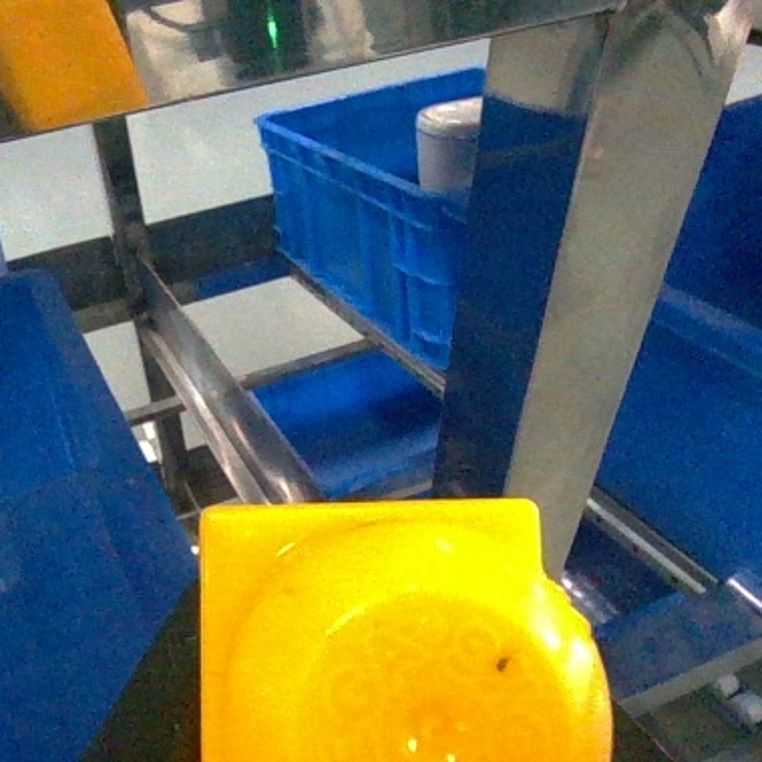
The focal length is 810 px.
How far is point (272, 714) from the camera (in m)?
0.061
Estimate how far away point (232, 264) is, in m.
1.037
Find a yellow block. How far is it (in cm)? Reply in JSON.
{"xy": [399, 706], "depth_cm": 6.1}
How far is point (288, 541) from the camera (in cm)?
7.7
